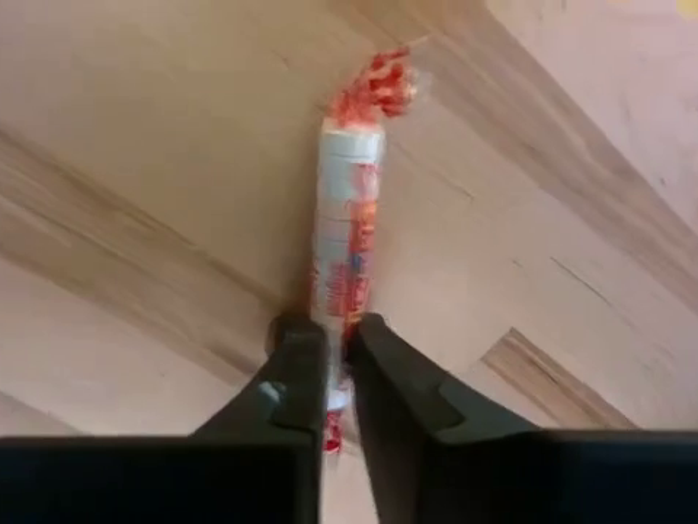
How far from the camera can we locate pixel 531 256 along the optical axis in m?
0.109

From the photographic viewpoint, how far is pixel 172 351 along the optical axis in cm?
10.1

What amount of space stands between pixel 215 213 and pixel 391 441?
53 mm

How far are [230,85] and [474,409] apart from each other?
0.219ft

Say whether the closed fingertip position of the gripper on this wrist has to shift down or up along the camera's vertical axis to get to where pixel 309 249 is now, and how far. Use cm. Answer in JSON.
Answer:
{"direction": "up", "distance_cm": 2.1}

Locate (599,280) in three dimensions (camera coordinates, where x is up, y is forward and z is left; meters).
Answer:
(-0.004, 0.114, -0.057)

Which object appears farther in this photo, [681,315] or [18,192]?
[681,315]

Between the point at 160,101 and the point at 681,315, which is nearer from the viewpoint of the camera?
the point at 160,101

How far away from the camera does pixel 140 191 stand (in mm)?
87

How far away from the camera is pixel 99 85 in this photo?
7.9 centimetres

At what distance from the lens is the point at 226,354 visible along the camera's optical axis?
4.09 inches

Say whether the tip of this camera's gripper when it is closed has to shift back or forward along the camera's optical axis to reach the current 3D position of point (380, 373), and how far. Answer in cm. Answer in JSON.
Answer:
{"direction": "back", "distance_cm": 2.8}

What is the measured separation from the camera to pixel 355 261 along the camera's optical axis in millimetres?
95

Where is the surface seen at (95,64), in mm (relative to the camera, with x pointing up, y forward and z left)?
(34, 77, 44)

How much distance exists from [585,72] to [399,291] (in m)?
0.056

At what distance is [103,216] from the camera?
0.286ft

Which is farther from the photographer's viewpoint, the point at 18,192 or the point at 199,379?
the point at 199,379

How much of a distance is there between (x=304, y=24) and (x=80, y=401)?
9.2 centimetres

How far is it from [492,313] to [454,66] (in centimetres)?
5.5

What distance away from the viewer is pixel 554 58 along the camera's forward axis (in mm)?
93

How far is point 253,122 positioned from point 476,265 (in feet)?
0.184

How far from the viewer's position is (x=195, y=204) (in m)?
0.090

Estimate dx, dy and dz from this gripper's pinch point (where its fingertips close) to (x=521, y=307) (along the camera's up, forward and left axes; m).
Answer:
(0.007, 0.004, -0.040)

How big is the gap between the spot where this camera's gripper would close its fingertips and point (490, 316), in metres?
0.033

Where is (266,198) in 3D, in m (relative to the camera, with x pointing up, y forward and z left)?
(0.012, 0.092, 0.016)
